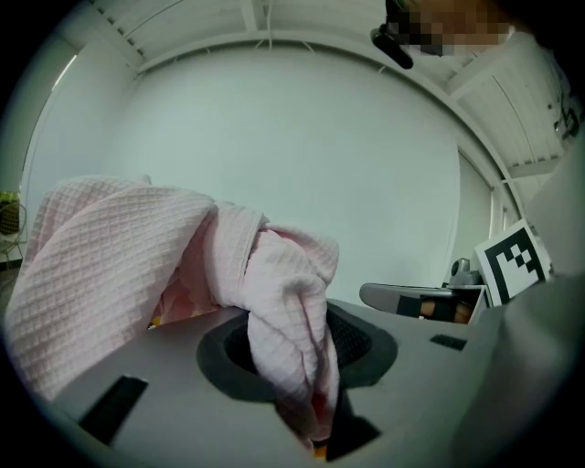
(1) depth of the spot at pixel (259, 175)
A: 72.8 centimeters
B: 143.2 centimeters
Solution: A
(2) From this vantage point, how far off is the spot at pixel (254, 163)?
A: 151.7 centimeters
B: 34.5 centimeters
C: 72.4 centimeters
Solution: C
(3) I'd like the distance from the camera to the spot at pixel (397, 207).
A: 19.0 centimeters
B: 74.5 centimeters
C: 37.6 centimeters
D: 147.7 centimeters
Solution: B
